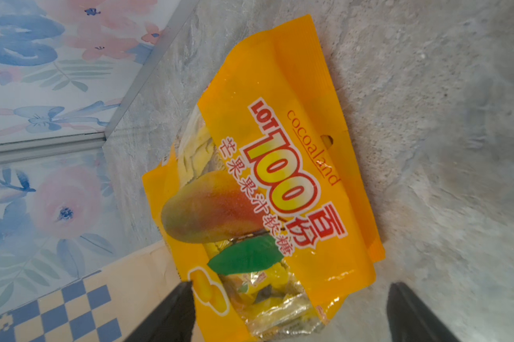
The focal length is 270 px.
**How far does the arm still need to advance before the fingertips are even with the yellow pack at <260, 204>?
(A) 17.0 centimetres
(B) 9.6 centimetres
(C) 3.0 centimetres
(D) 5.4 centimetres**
D

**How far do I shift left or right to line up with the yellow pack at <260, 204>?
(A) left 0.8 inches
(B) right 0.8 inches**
A

